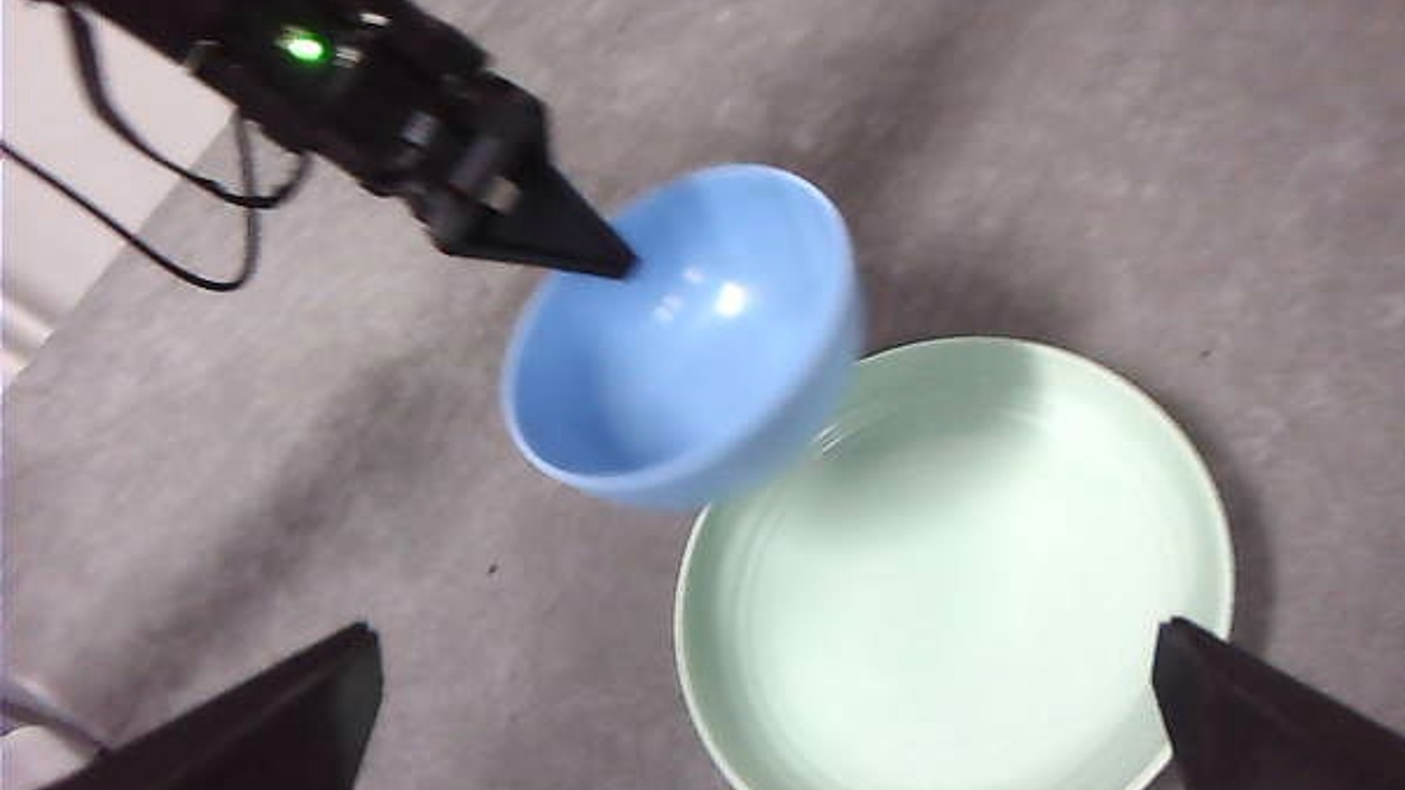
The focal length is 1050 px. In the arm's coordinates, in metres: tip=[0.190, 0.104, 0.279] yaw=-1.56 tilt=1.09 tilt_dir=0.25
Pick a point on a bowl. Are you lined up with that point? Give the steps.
Bowl: at (676, 333)
Going straight down, the gripper lands: below the image
Error right in the image ≈ -0.116 m
Error up in the image ≈ 0.231 m
Image right, in the arm's axes = (cos(yaw), sin(yaw)) = (cos(-1.56), sin(-1.56)) = (0.011, -1.000)
Image up, in the arm's axes = (-sin(yaw), cos(yaw)) = (1.000, 0.011)
Move = error right × image right + error up × image up = -0.116 × (0.011, -1.000) + 0.231 × (1.000, 0.011) = (0.230, 0.119) m
Target = tip + move = (0.190, 0.104) + (0.230, 0.119) = (0.420, 0.223) m
Distance to move = √(0.230² + 0.119²) = 0.259 m
Lined up (within 0.02 m)? 0.259 ≥ 0.02, so no
